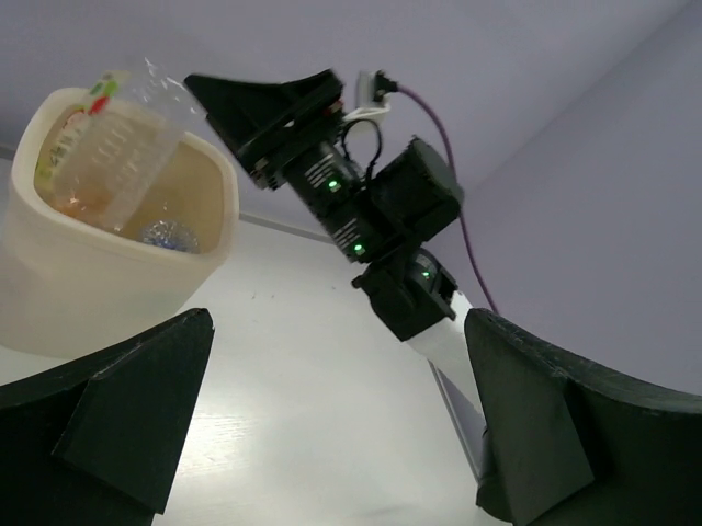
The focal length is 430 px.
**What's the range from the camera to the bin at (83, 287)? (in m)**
about 0.413 metres

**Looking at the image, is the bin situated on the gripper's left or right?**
left

